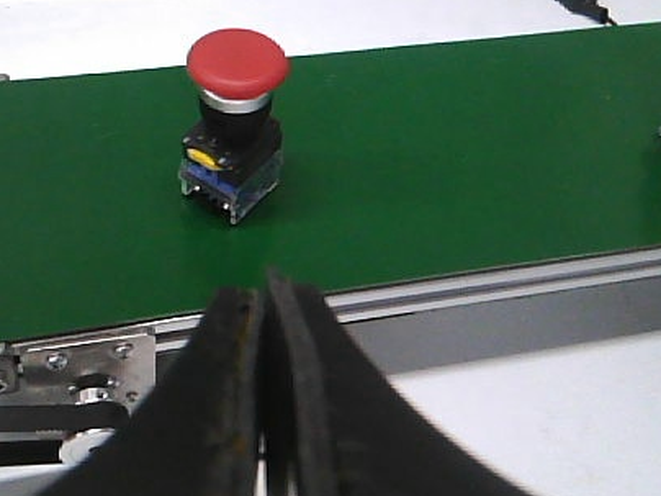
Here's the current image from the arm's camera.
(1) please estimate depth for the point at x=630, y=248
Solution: 36.2 centimeters
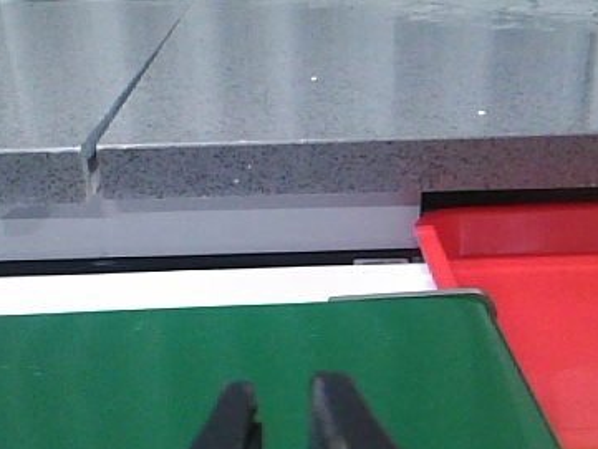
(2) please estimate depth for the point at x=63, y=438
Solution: 29.9 centimeters
